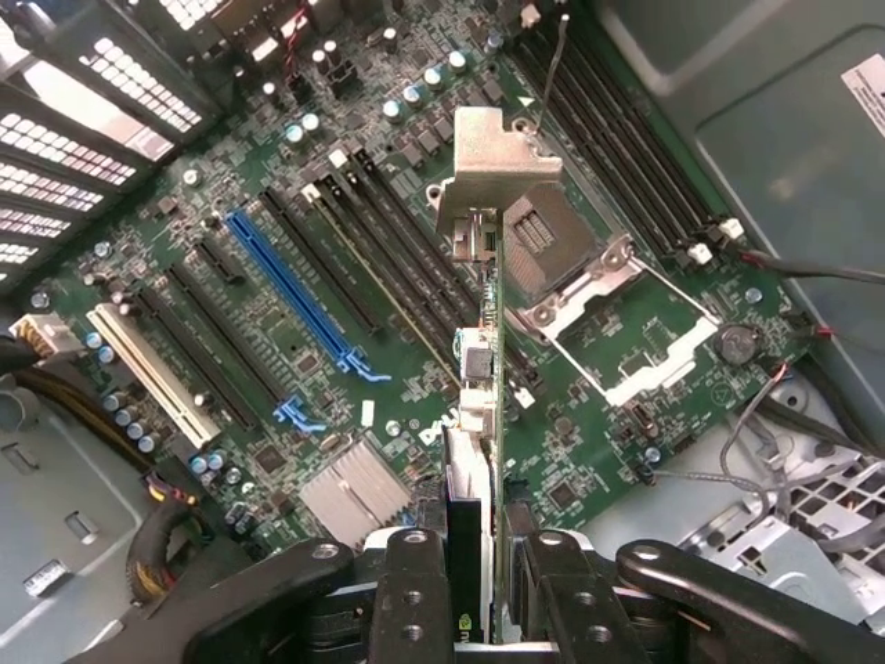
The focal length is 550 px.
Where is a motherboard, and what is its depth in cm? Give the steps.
Pixel: (271, 311)
Opposite edges: (191, 468), (666, 122)
Size in the image = √((666 - 191)² + (468 - 122)²) = 588 px
True size ≈ 30.5 cm
Distance = focal length × true size / size in the image = 550 × 30.5 / 588 = 28.5 cm
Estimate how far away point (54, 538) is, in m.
0.213
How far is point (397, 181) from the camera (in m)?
0.279
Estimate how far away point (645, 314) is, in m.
0.290
